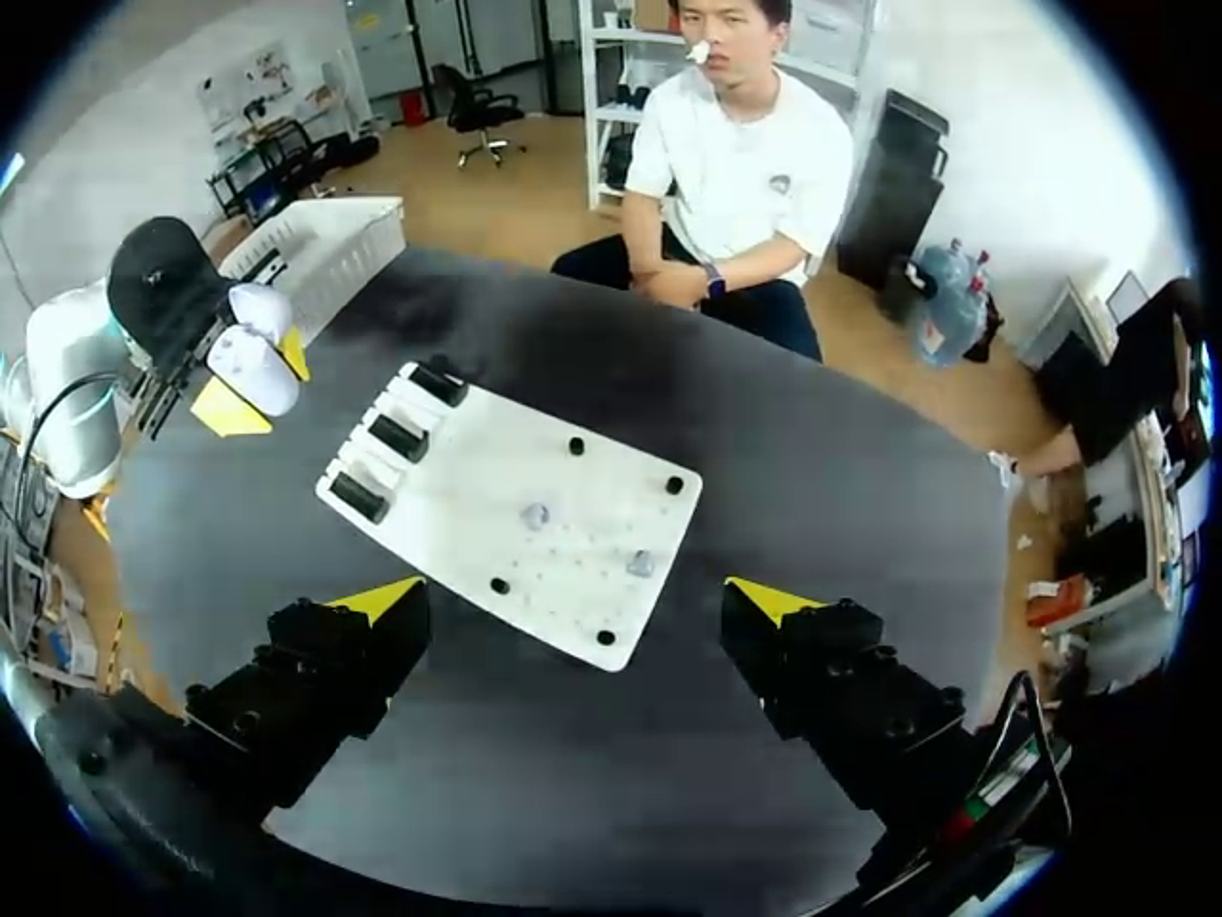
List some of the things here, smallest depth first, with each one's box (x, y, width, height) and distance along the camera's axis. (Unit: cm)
- white plastic board: [317, 363, 386, 308]; 28.5 cm
- white plastic basket: [220, 197, 185, 147]; 52.4 cm
- black trash bin: [876, 256, 62, 71]; 135.9 cm

